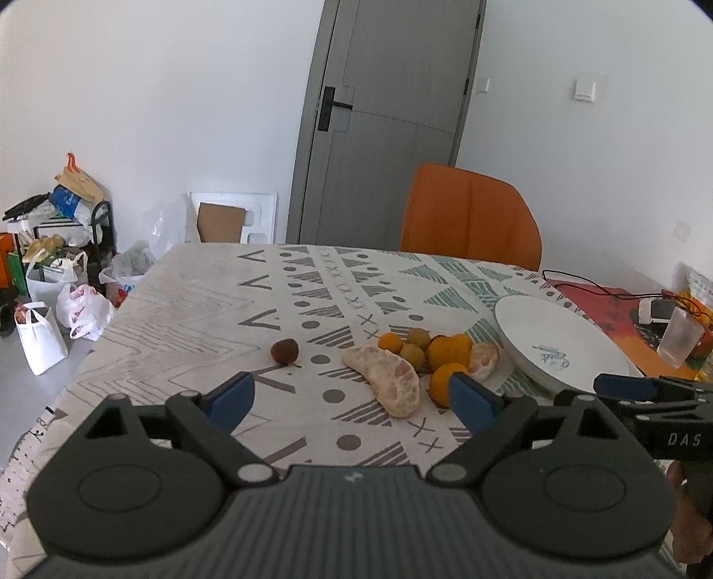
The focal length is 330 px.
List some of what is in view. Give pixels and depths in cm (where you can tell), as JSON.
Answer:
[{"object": "dark brown lychee", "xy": [284, 351], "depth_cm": 28.1}, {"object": "white plate", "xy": [535, 321], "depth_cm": 41.0}, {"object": "orange chair", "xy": [468, 214], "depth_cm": 87.1}, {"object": "grey door", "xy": [388, 112], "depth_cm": 151.0}, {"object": "plastic cup", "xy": [680, 339]}, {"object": "loaded rack", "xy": [67, 250]}]

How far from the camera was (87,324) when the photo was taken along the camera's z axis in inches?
41.29

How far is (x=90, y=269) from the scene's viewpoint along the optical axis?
123.7cm

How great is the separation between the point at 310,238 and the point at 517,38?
5.056 ft

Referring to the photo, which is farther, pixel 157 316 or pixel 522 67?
pixel 522 67

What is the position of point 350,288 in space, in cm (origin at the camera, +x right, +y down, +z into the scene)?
(-0.5, -1.2, 42.9)

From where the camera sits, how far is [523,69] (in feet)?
3.630

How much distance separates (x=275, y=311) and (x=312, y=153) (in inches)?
55.01

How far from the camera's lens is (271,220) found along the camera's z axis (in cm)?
163.8

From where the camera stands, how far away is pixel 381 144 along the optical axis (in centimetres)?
159.1

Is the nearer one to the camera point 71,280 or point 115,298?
point 71,280

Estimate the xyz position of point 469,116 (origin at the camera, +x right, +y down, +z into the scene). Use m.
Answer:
(0.639, -1.011, 1.568)

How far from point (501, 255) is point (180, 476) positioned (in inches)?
38.26

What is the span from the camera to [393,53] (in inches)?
53.02

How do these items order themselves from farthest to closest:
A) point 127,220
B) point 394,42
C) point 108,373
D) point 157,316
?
point 127,220 → point 394,42 → point 157,316 → point 108,373

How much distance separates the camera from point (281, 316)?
13.64 inches

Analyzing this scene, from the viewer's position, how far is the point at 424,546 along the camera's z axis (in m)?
0.040

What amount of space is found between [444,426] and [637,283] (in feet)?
3.063
